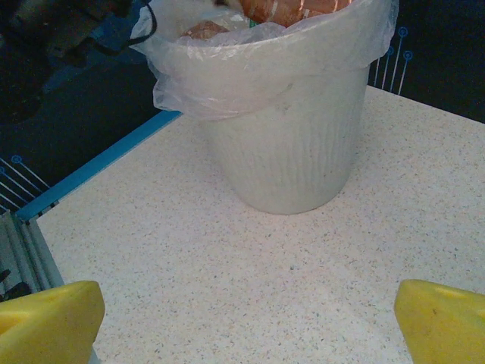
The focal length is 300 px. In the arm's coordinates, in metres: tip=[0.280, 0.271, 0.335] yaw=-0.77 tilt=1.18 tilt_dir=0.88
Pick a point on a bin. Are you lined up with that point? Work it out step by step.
Bin: pixel (292, 144)
Spot straight below the gripper: below the picture
Offset right in the picture: about 0.025 m
Offset up in the picture: about 0.227 m
Picture right, in the arm's axes = (cos(yaw), sin(yaw)) = (cos(-0.77), sin(-0.77)) = (0.718, -0.696)
Picture up, in the arm's axes = (-sin(yaw), cos(yaw)) = (0.696, 0.718)
Move = offset right * picture right + offset up * picture up = 0.025 * (0.718, -0.696) + 0.227 * (0.696, 0.718) = (0.176, 0.146) m
Target = tip + move = (0.280, 0.271) + (0.176, 0.146) = (0.456, 0.417) m
Length of the move = sqrt(0.176^2 + 0.146^2) = 0.229 m
Lined up (within 0.02 m)? 0.229 >= 0.02, so no
